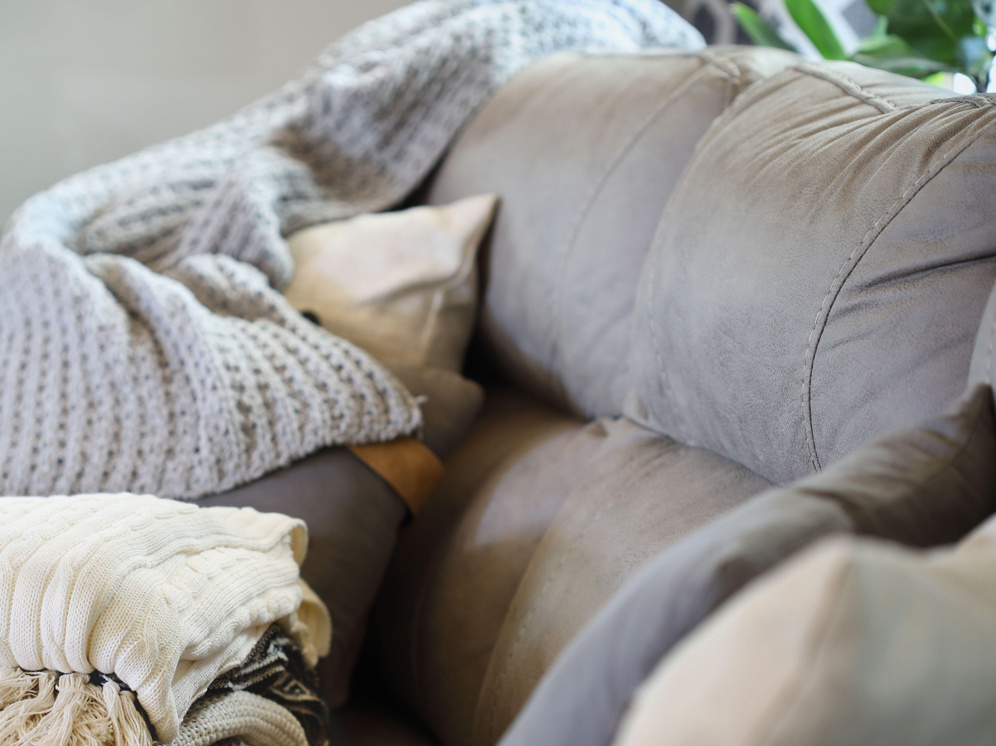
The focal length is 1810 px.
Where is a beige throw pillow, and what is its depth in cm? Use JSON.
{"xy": [396, 280], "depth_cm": 162.0}
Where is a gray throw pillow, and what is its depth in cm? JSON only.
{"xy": [666, 609], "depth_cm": 91.7}
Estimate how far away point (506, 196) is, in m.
1.615
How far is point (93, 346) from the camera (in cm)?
150.9
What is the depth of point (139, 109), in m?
2.582
